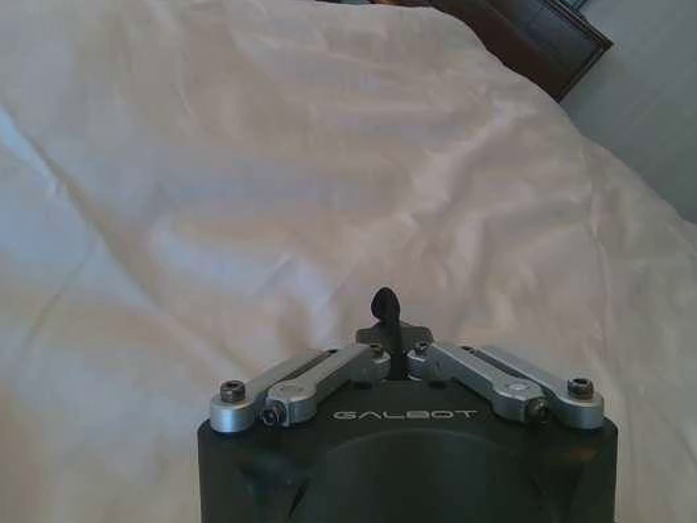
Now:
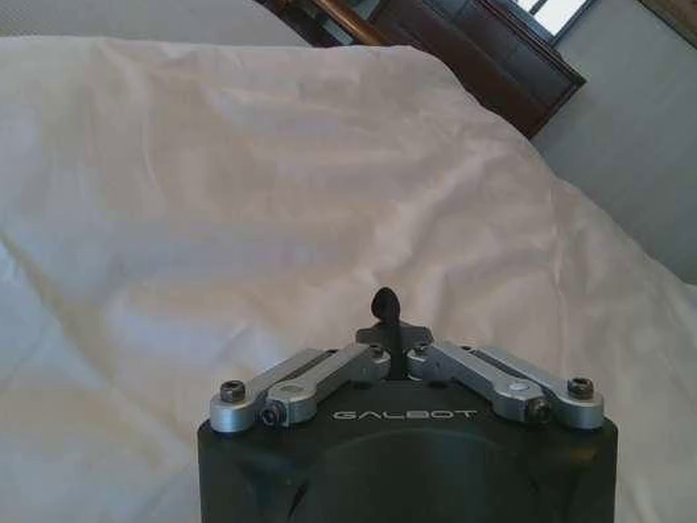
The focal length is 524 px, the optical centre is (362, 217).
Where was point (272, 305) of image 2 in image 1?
[315, 240]
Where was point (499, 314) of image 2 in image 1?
[540, 262]
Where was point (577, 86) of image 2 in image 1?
[604, 49]
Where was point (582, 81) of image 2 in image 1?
[609, 43]
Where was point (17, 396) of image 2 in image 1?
[68, 311]
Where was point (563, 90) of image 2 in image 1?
[589, 53]
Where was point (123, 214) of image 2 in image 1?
[161, 142]
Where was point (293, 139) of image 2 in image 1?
[324, 86]
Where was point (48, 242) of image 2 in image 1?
[89, 164]
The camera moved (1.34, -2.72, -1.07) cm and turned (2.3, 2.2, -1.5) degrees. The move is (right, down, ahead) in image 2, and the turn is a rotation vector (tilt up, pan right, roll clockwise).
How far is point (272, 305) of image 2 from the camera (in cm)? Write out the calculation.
In image 1: (315, 240)
Lens distortion: small
With the camera's turn undone = (315, 240) rotated by (-2.3, -2.2, 1.5) degrees = (294, 260)
Disparity in y = 260 − 305 = -45 px
Pixels from centre = 260 − 217 = 43 px
Depth = (focal length × move down − pixels from centre × move ahead) / disparity = (524 × (-2.72) − 43 × (-1.07)) / (-45) = (-1425.28 − (-46.01)) / (-45) = -1379.27 / (-45) = 30.7 cm
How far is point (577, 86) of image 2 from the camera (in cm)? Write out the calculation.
In image 1: (604, 49)
Lens distortion: small
With the camera's turn undone = (604, 49) rotated by (-2.3, -2.2, 1.5) degrees = (581, 80)
Disparity in y = 80 − 86 = -6 px, too small to triangulate
Depth ≈ 270.6 cm
